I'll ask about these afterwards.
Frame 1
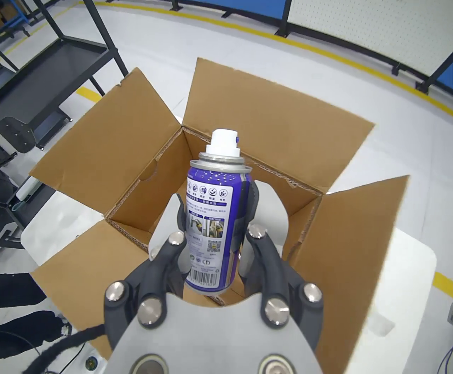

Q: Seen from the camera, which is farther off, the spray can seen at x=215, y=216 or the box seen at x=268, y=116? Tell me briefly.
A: The box, it's more distant.
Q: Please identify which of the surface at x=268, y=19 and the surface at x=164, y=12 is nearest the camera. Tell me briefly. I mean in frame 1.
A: Going with the surface at x=268, y=19.
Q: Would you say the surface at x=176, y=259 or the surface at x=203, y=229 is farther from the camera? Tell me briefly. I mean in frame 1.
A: The more distant is the surface at x=203, y=229.
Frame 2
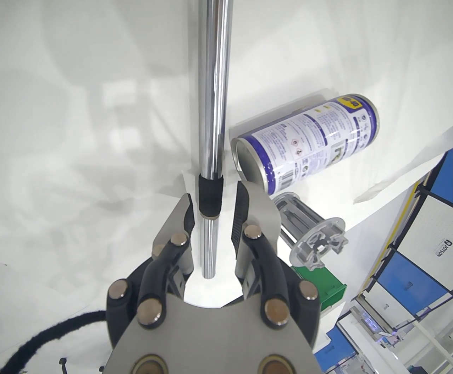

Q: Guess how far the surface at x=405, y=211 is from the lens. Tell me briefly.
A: I'd estimate 2271 mm.
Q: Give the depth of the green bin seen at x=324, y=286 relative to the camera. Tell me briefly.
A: Roughly 1202 mm.
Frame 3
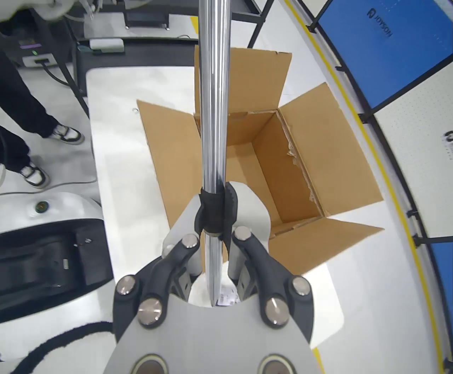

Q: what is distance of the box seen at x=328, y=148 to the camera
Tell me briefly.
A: Maybe 387 mm.
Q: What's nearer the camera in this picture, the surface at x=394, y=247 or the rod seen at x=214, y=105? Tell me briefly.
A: The rod seen at x=214, y=105 is closest.
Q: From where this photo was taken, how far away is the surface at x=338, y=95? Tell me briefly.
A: It's about 1918 mm away.
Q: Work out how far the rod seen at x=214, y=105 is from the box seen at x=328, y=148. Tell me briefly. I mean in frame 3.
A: Roughly 387 mm.
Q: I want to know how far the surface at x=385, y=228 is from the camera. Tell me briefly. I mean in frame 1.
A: Looks like 154 mm.
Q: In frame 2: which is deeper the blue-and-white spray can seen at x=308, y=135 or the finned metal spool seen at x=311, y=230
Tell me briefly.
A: The finned metal spool is the more distant one.
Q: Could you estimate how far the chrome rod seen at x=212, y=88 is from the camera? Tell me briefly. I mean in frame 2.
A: Depth: 97 mm.
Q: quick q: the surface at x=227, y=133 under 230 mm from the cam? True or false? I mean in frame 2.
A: True.
